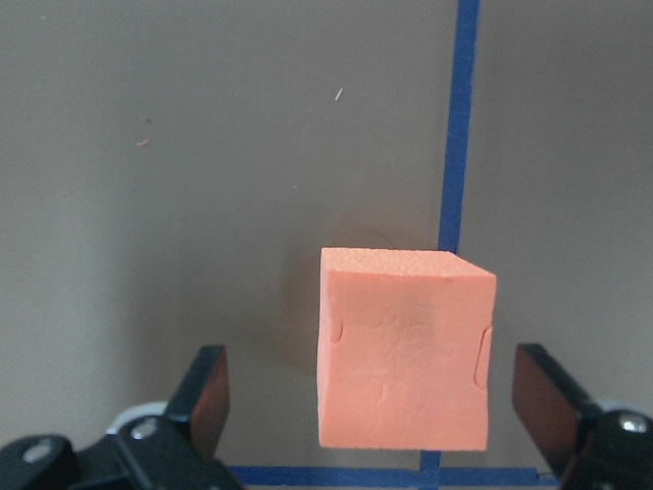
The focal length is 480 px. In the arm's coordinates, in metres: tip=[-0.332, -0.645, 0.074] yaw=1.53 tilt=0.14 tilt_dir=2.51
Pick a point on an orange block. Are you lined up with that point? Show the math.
Orange block: pixel (406, 313)
Going straight down, the gripper lands at: (368, 357)
Offset right in the image ≈ 0.012 m
Offset up in the image ≈ 0.015 m
Image right, in the arm's axes = (cos(yaw), sin(yaw)) = (cos(1.53), sin(1.53)) = (0.041, 0.999)
Image up, in the arm's axes = (-sin(yaw), cos(yaw)) = (-0.999, 0.041)
Move = offset right × image right + offset up × image up = 0.012 × (0.041, 0.999) + 0.015 × (-0.999, 0.041) = (-0.014, 0.013) m
New position = tip + move = (-0.332, -0.645) + (-0.014, 0.013) = (-0.346, -0.632) m
Distance to move = √((-0.014)² + 0.013²) = 0.019 m
Lined up (within 0.02 m)? 0.019 < 0.02, so yes
